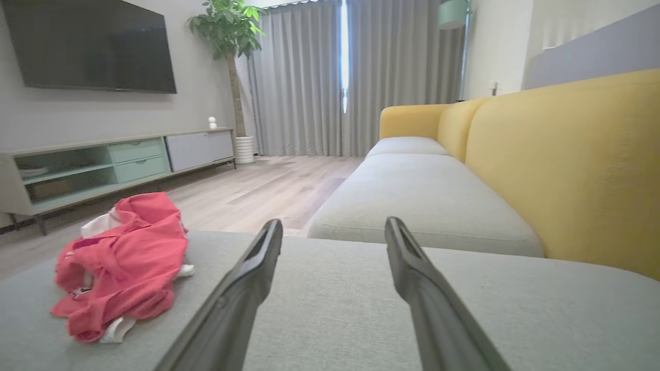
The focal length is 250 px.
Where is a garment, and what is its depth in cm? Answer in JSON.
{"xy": [131, 256], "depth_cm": 32.6}
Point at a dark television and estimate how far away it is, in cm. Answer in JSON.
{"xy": [90, 43], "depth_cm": 175.7}
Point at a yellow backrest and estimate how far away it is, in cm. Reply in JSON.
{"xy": [564, 138], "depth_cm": 54.6}
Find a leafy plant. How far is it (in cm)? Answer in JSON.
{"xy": [225, 26], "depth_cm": 277.3}
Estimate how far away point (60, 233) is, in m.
1.47
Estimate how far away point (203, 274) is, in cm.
36.9
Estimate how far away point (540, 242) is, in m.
0.57
